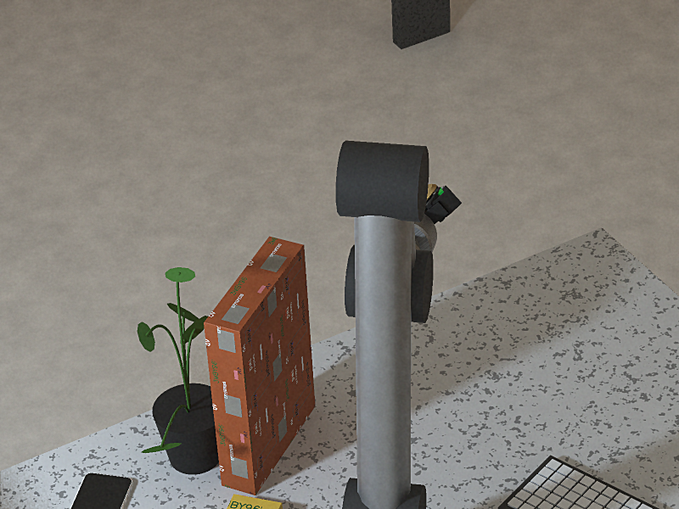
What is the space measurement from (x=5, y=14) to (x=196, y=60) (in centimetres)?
55.5

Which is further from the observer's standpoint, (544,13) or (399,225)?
(544,13)

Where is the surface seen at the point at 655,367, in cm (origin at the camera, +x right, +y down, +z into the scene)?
(47.7, 17.1, 326.0)

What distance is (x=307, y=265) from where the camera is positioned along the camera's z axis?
463.4 cm

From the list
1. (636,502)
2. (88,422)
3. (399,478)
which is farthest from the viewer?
(88,422)

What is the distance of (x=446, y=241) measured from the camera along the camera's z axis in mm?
4677

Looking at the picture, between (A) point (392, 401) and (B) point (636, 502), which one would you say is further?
(B) point (636, 502)

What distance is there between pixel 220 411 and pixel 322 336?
4.752 feet

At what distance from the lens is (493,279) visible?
3441mm

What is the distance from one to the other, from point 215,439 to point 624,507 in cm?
58.6

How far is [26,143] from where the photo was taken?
5034 millimetres

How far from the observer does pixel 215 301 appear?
14.934 ft

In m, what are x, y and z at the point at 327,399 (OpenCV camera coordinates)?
(-0.018, 0.217, 3.238)

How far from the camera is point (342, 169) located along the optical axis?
2586mm

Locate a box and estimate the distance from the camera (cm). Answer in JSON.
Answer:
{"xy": [260, 364], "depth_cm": 298.8}

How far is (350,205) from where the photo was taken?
259.9 cm

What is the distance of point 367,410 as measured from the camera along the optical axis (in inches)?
108.30

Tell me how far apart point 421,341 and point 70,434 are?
114.9cm
